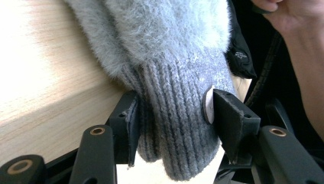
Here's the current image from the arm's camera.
Between the black glove @ (241, 57) and the surface at (231, 153), the nearer to the camera turns out to be the surface at (231, 153).
Between the surface at (309, 122) and the surface at (153, 126), the nearer to the camera turns out to be the surface at (153, 126).
Between the surface at (244, 12) and the surface at (215, 81), the nearer to the camera turns out to be the surface at (215, 81).
